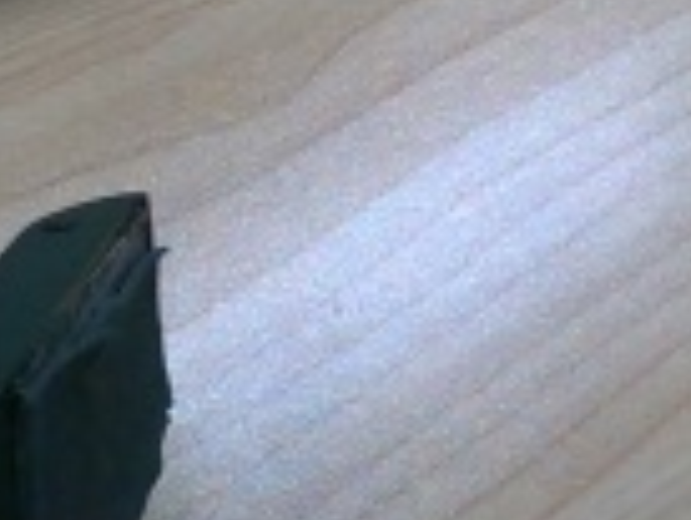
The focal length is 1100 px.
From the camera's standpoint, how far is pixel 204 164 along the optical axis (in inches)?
5.84

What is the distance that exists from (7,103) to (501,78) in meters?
0.07

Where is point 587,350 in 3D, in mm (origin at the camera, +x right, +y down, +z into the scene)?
(33, 12, 145)

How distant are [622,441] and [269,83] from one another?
0.07m

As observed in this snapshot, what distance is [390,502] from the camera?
133mm

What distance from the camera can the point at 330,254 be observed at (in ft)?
0.48

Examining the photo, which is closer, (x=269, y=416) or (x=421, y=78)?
(x=269, y=416)

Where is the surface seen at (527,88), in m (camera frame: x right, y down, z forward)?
(0.027, -0.025, 0.161)

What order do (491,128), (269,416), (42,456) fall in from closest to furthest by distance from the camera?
(42,456)
(269,416)
(491,128)

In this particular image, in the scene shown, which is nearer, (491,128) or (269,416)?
(269,416)

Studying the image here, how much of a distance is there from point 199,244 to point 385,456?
0.04 metres

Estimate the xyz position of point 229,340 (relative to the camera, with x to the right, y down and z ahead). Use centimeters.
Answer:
(-1.4, 1.0, 13.9)

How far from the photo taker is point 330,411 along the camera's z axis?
137mm

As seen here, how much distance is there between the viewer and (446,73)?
0.16 m

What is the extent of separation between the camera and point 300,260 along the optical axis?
0.14m

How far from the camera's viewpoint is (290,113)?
0.504 feet

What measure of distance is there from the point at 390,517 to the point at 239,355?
0.090 ft

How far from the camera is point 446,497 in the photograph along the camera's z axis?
134mm

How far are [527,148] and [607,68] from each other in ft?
0.07

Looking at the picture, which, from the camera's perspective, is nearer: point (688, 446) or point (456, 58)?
point (688, 446)

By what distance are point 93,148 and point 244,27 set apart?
0.095ft

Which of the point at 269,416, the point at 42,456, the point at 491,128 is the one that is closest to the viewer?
the point at 42,456

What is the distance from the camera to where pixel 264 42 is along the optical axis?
0.16 m
